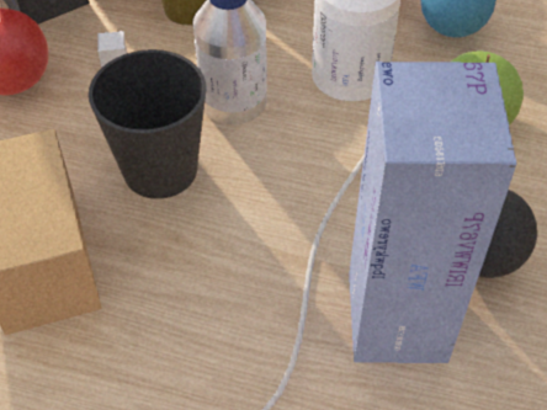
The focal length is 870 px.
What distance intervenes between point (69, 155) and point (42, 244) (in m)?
0.161

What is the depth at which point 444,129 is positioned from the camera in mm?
442

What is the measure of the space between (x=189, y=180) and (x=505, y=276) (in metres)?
0.252

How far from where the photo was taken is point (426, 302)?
0.533 m

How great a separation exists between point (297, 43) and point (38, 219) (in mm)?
320

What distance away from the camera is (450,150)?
43.3 centimetres

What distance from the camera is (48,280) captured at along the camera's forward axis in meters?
0.577

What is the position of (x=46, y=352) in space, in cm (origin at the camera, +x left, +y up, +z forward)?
(15.6, -10.2, 60.3)

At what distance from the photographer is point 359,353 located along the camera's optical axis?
1.924 ft

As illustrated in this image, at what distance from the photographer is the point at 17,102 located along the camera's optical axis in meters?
0.748

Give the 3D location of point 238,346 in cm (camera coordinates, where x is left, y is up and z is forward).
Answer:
(2.4, -9.8, 60.5)

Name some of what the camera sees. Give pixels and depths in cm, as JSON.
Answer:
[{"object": "cube", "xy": [111, 46], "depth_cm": 75.9}, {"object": "box", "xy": [425, 206], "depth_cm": 45.7}]

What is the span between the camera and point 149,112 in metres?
0.694

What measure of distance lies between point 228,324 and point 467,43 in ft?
1.179

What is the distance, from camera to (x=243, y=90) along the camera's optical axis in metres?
0.703
